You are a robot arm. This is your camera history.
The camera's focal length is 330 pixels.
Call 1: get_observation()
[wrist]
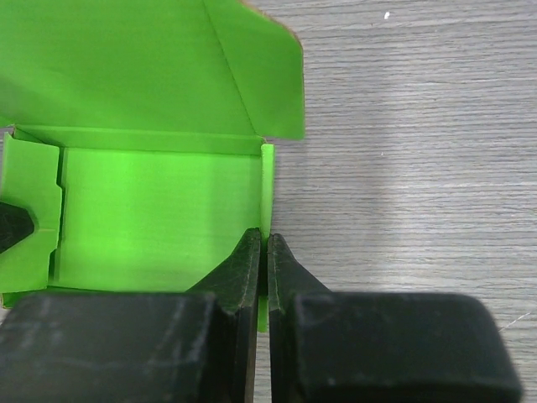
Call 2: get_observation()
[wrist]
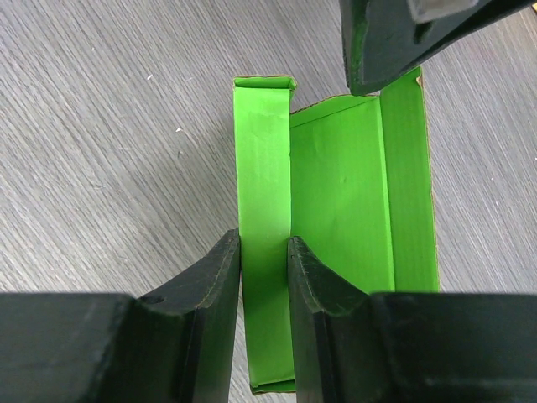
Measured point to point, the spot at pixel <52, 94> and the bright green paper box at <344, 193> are 6.6 in apart.
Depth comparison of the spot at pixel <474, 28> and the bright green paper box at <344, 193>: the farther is the bright green paper box at <344, 193>.
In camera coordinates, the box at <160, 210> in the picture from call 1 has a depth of 6.7 in.
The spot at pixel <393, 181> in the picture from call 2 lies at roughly 6.1 in from the camera.
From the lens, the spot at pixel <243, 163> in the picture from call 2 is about 5.2 in away.
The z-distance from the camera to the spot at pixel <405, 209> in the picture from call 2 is 5.9 in.
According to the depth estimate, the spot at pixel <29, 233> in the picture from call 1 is 6.0 in from the camera.
